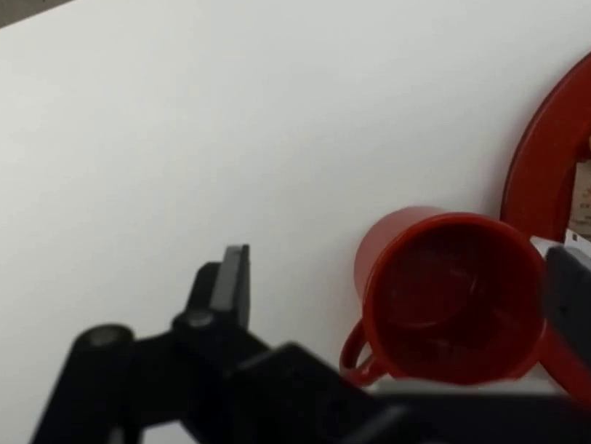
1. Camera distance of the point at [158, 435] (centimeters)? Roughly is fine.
Estimated at 35 cm.
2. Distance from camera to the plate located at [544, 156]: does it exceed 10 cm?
Yes
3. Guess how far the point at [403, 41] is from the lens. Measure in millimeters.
322 mm from the camera.
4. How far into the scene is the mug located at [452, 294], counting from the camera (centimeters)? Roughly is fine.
Roughly 34 cm from the viewpoint.
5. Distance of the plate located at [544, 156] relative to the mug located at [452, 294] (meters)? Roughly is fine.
About 0.10 m apart.
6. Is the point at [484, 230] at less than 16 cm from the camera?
No
